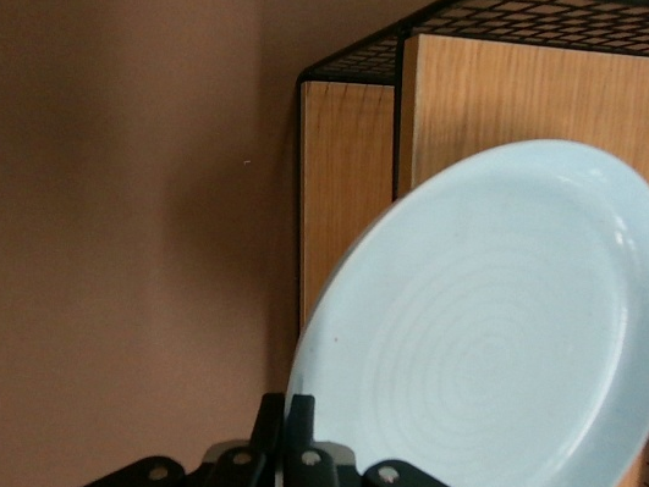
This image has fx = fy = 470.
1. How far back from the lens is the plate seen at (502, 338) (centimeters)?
18.6 cm
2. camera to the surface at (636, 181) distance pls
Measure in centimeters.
17.0 cm
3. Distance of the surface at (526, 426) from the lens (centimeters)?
20.4 cm
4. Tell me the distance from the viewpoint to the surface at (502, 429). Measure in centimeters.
20.0 cm
